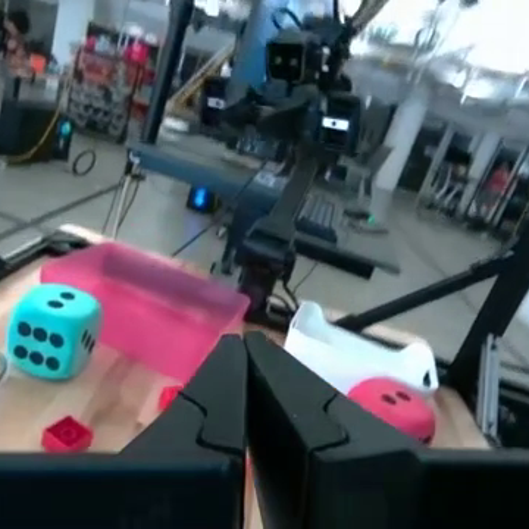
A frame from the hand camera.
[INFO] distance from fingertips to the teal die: 42.4 cm
